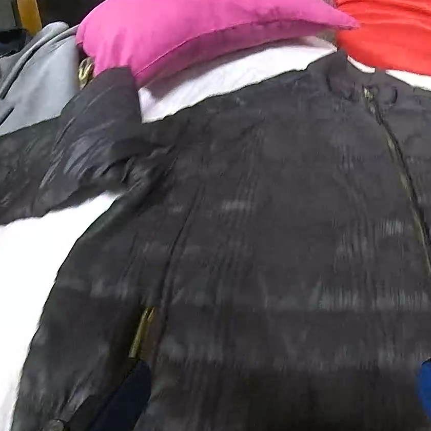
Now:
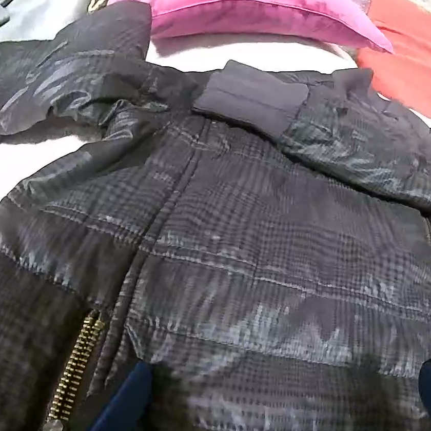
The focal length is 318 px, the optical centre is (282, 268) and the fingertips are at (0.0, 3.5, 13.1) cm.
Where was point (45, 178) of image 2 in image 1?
[93, 233]
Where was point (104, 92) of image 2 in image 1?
[117, 156]
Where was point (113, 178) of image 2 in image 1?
[142, 219]
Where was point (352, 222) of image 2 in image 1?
[342, 210]
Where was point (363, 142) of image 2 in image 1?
[343, 126]
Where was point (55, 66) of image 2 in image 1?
[72, 147]
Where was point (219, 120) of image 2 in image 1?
[215, 143]
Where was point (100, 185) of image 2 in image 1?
[134, 227]
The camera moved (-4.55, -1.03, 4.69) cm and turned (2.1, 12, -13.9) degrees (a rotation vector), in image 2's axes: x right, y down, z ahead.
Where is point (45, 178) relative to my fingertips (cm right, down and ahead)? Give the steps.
In image 1: (93, 233)
Lens distortion: too large to triangulate
Estimated depth ~ 12.5 cm
Right of the camera ~ -12.3 cm
Down from the camera ~ -4.6 cm
Offset = (right, down, depth) - fingertips = (-12.3, -4.6, 12.5) - (0.0, 3.5, 13.1) = (-12.3, -8.1, -0.6) cm
Between the fingers? no
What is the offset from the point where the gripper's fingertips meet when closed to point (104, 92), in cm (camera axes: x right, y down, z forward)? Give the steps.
In image 1: (117, 156)
Lens distortion: too large to triangulate
Estimated depth ~ 16.4 cm
Right of the camera ~ -12.0 cm
Down from the camera ~ -11.8 cm
Offset = (right, down, depth) - fingertips = (-12.0, -11.8, 16.4) - (0.0, 3.5, 13.1) = (-12.0, -15.3, 3.3) cm
Between the fingers? no
